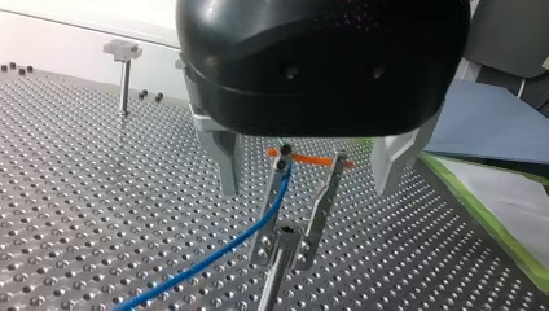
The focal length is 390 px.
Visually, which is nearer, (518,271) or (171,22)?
(518,271)

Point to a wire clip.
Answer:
(321, 210)

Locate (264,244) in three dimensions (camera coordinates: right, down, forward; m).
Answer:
(-0.007, 0.036, 0.185)

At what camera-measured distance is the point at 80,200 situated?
1.282 feet

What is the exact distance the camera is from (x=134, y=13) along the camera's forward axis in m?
1.146

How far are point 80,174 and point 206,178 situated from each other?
14.0 cm

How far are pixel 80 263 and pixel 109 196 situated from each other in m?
0.109

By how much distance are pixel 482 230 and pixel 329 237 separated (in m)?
0.251

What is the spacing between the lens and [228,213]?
429 millimetres

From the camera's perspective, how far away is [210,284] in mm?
320

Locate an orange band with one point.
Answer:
[311, 158]

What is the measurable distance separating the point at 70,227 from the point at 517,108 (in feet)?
3.940

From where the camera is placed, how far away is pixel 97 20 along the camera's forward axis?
45.34 inches

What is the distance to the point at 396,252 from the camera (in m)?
0.436

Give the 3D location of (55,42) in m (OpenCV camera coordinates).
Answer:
(-0.659, -0.370, 1.161)

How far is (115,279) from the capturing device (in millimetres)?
302

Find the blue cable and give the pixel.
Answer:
(214,254)

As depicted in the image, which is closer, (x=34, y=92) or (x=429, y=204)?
(x=429, y=204)

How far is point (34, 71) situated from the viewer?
733 millimetres

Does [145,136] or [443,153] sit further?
[443,153]
